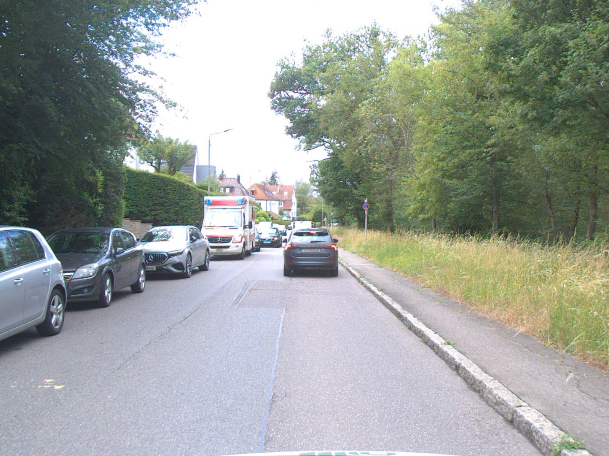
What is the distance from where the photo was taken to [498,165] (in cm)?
2442

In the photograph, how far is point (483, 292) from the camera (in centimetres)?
1128

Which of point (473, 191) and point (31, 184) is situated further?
point (473, 191)

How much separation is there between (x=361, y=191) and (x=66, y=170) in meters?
30.5

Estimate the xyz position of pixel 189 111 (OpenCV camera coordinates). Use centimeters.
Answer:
(-320, -308, 1712)

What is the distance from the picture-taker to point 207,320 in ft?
32.8

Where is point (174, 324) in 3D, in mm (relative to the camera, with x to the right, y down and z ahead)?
(-2000, 1415, 9523)

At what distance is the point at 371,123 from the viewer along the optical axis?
41.5 metres

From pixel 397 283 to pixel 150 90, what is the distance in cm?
914

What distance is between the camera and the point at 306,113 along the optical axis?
185ft

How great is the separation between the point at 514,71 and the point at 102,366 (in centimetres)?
974

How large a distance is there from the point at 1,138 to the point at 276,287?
745 cm

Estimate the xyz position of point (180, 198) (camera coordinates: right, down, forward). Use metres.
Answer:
(-8.35, -1.91, 41.41)

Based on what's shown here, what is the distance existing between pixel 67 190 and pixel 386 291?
11.6 metres

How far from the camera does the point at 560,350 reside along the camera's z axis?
23.4ft

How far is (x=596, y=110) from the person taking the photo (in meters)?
11.7

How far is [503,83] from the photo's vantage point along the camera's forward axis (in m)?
14.1

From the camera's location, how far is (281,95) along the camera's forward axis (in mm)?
61112

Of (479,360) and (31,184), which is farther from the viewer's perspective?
(31,184)

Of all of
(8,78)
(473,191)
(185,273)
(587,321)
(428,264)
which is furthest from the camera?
(473,191)

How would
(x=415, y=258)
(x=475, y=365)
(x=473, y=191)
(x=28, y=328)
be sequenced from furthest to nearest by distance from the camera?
(x=473, y=191), (x=415, y=258), (x=28, y=328), (x=475, y=365)

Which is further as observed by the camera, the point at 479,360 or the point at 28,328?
the point at 28,328

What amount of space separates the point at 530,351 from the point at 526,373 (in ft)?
4.06
